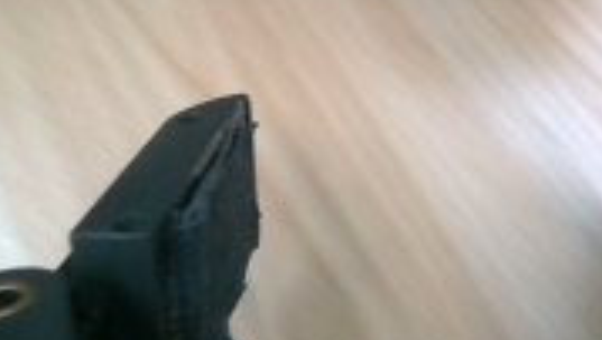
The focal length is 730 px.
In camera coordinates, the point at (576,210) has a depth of 4.5 in.
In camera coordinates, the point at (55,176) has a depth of 5.1 in.
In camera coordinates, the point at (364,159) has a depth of 4.9 in.
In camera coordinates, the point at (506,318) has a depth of 4.3 in.
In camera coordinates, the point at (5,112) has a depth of 5.4 in.
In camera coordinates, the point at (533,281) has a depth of 4.4 in.
